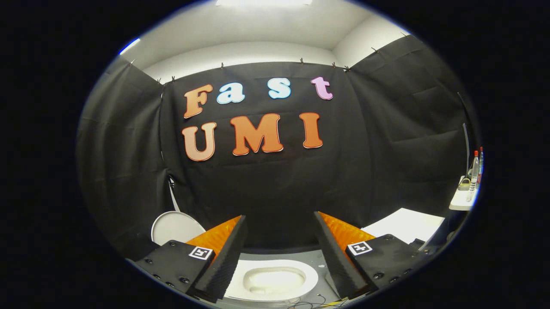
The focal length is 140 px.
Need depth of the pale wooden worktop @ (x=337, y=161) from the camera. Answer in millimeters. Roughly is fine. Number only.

Pale wooden worktop not found

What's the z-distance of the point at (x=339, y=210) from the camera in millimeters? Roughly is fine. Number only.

1098

